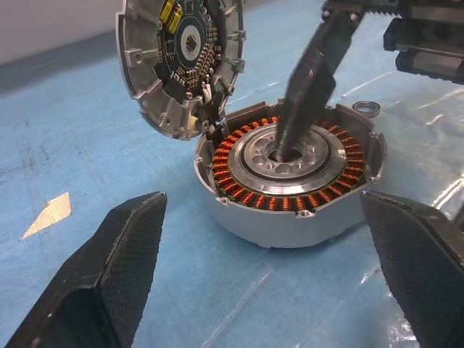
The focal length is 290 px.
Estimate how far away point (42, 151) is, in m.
0.26
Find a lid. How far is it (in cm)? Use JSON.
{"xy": [181, 46], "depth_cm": 13.3}
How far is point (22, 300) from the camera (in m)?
0.15
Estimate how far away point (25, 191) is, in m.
0.21
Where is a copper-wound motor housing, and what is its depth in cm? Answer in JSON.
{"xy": [276, 212], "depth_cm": 12.0}
